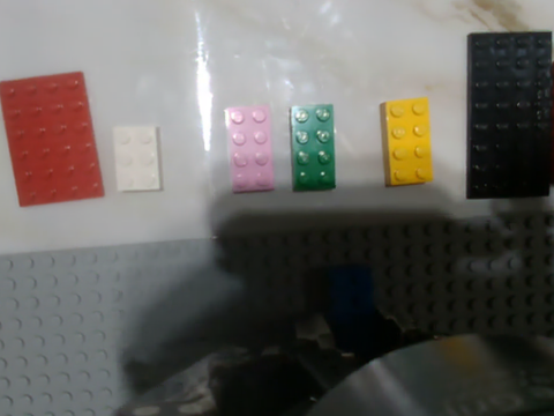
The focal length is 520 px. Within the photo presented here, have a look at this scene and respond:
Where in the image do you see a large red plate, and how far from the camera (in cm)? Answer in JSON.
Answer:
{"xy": [51, 138], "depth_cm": 19.4}

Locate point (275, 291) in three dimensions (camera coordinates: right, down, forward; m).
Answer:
(-0.001, 0.033, 0.207)

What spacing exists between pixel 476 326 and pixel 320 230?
0.074m

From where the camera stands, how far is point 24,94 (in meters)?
0.192

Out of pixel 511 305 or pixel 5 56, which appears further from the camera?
pixel 511 305

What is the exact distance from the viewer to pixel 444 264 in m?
0.211

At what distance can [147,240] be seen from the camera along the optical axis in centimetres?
20.3

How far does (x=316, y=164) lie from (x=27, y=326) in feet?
0.424

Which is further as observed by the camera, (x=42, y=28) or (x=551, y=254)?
(x=551, y=254)

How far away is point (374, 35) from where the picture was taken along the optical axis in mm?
202

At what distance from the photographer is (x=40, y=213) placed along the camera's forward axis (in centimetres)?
19.9

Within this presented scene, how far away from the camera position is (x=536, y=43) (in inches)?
8.05

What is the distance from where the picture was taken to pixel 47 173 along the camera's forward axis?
19.5 centimetres

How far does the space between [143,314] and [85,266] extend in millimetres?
29

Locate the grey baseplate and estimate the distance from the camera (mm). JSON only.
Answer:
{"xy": [19, 335], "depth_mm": 202}

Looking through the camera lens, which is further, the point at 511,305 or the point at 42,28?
the point at 511,305

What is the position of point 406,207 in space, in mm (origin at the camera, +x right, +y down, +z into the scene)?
(51, 0, 208)

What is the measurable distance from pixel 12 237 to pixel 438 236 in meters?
0.166

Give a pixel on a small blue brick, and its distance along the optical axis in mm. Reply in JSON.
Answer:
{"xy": [351, 294], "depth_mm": 207}

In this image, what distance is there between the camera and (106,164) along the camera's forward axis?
0.651ft
